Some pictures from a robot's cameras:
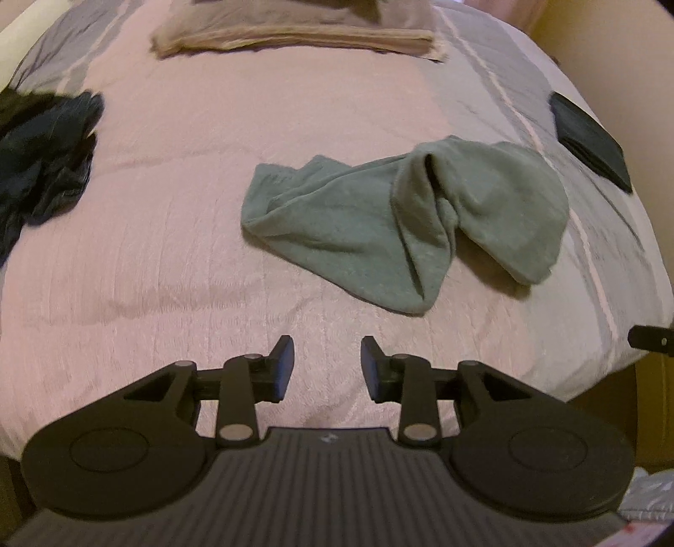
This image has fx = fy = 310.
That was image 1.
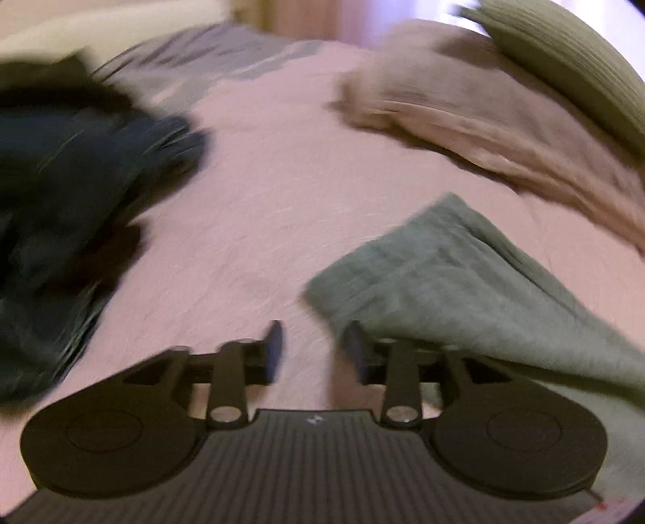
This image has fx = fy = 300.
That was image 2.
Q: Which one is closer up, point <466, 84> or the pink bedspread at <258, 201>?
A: pink bedspread at <258, 201>
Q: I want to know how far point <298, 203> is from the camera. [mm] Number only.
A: 232
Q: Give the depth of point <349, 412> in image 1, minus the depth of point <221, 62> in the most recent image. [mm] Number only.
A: -204
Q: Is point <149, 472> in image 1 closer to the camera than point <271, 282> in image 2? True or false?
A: true
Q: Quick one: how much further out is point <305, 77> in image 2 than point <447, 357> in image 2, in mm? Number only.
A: 407
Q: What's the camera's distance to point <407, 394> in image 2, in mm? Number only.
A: 70
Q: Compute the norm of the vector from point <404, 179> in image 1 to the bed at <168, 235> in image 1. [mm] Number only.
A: 343
